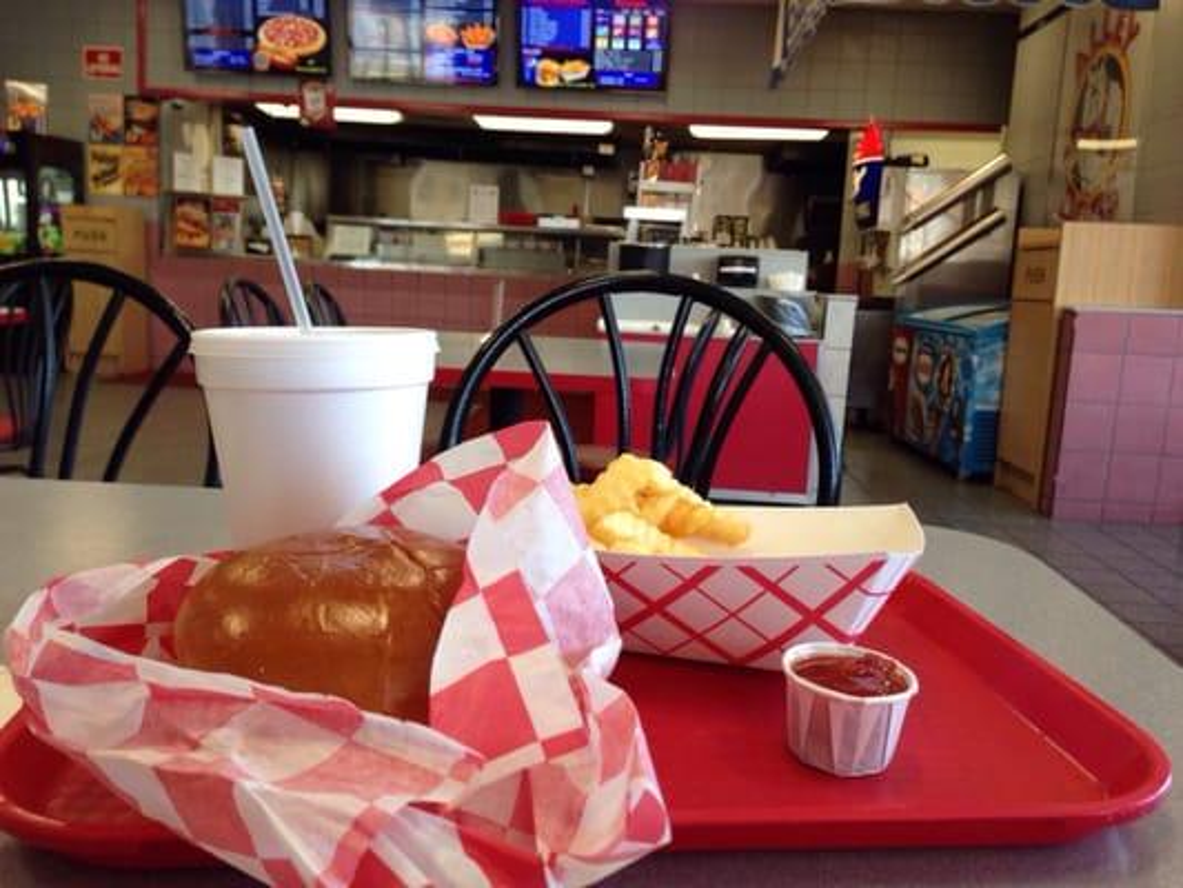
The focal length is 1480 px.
I'd like the distance from the camera to the paper food boat.
about 611 millimetres
Can you tell me which is farther away, the french fries or the hamburger?
the french fries
What's the z-distance of the ketchup cup at x=844, y=713 from the camera?
about 549 millimetres
How far apart are the point at x=673, y=707 and the paper food boat at x=766, y=584 in real space, point to point?
about 63 millimetres
Quick one: depth of the point at x=203, y=656?
about 516 millimetres
